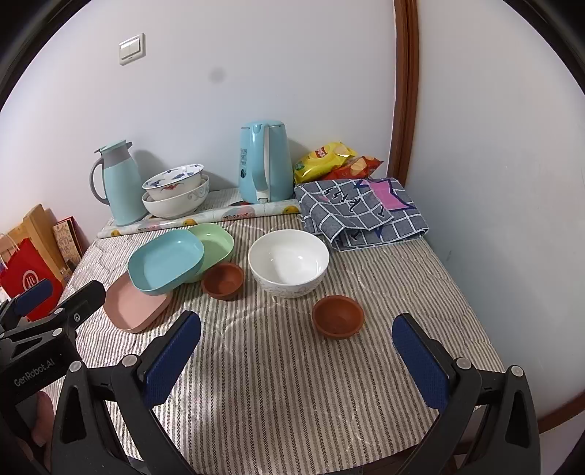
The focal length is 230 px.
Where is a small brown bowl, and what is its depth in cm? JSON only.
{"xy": [338, 316], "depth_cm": 31.4}
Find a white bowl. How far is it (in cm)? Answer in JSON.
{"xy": [289, 261], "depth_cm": 38.3}
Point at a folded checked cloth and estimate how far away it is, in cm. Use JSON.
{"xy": [358, 212], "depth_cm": 47.0}
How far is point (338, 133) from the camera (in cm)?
61.2
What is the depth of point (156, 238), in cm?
37.8
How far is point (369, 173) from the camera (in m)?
0.491
